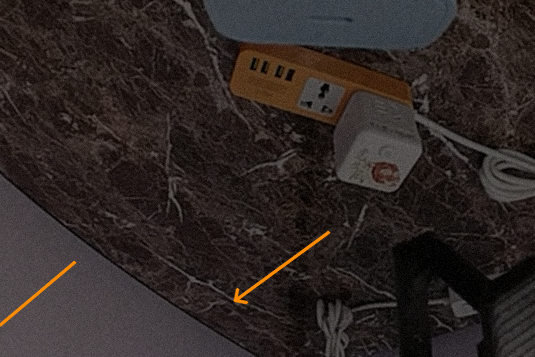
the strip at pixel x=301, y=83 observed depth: 39.2cm
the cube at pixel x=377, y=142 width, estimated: 7.5cm
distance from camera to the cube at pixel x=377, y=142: 35.7cm
